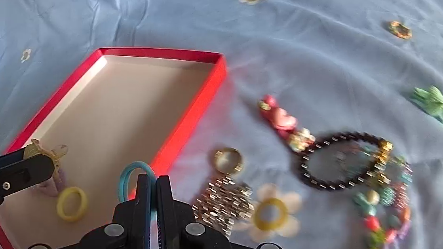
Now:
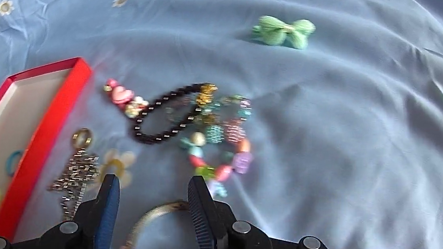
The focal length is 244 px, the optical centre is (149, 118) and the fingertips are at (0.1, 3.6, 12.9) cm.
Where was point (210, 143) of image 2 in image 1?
[381, 204]
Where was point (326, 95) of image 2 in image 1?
out of view
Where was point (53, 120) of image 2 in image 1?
[187, 126]
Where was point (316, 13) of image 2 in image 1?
out of view
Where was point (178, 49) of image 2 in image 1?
[348, 87]
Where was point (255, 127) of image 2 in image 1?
[411, 194]
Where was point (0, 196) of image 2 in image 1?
[86, 201]
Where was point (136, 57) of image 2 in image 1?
[293, 77]
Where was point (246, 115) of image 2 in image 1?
[408, 181]
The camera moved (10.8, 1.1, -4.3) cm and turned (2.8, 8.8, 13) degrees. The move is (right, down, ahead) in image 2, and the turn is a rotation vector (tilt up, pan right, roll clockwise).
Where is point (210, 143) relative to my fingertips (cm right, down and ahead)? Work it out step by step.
Same point in image 1: (381, 204)
Lens distortion: too large to triangulate
Depth by eye ≈ 16.5 cm
Right of the camera = (x − centre x) × depth ÷ focal length = (210 − 149) × 16.5 ÷ 244 = 4.1 cm
Down from the camera = (y − centre y) × depth ÷ focal length = (143 − 118) × 16.5 ÷ 244 = 1.7 cm
From the fingertips = (right, down, depth) − fingertips = (4.1, 1.7, 16.5) − (0.1, 3.6, 12.9) = (4.0, -1.9, 3.6) cm
Would the fingertips close on that exact spot? no
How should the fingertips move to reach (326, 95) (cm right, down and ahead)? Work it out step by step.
Same point in image 1: out of view, so can't triangulate
Depth by eye ≈ 13.6 cm
Right of the camera ≈ 12.3 cm
Down from the camera ≈ -1.5 cm
From the fingertips = (right, down, depth) − fingertips = (12.3, -1.5, 13.6) − (0.1, 3.6, 12.9) = (12.2, -5.1, 0.7) cm
Would the fingertips close on that exact spot? no
